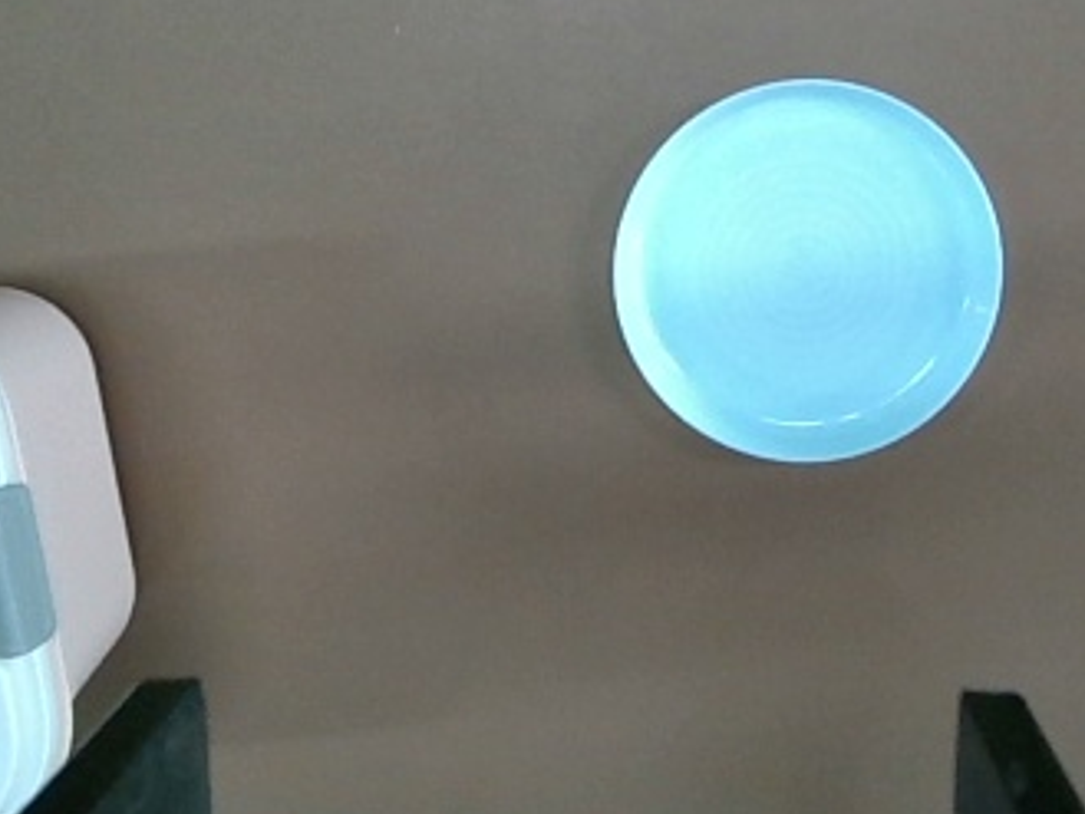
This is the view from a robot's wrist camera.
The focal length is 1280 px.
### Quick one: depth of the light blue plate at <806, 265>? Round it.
About 61 cm.

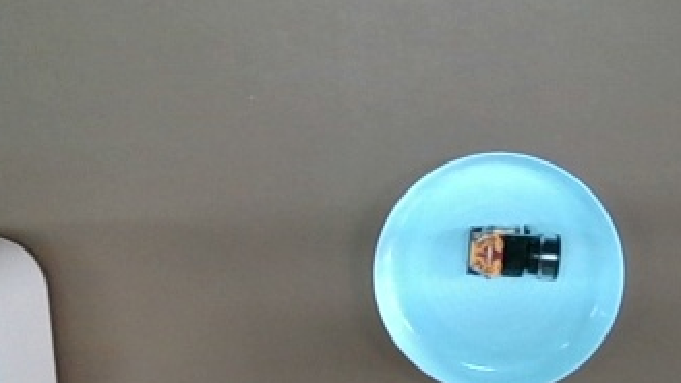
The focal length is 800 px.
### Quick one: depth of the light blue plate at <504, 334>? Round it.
About 61 cm.

